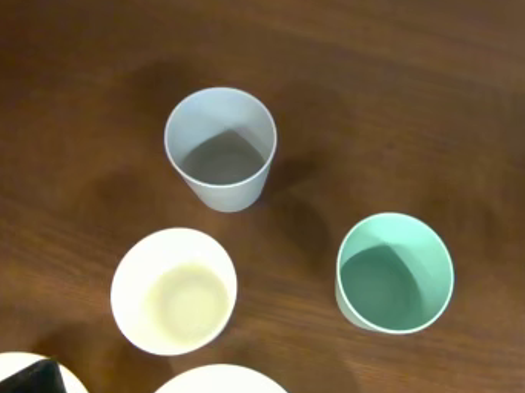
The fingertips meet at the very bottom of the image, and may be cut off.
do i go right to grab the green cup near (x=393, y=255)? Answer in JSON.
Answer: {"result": true}
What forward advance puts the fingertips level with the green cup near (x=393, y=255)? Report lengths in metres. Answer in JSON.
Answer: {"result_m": 0.261}
